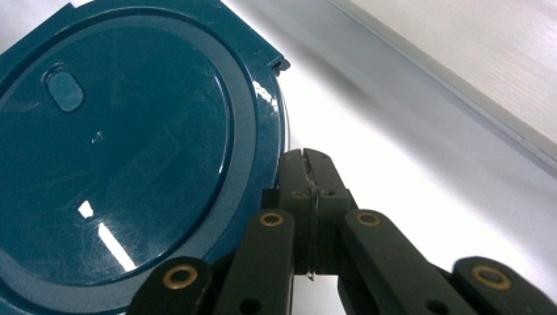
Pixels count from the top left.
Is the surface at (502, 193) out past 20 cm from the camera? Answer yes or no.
No
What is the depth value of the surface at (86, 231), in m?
0.098 m
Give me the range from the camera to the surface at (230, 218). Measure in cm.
9.5 cm
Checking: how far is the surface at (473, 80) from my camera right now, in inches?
6.2 in
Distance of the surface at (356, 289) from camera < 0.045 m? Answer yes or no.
No
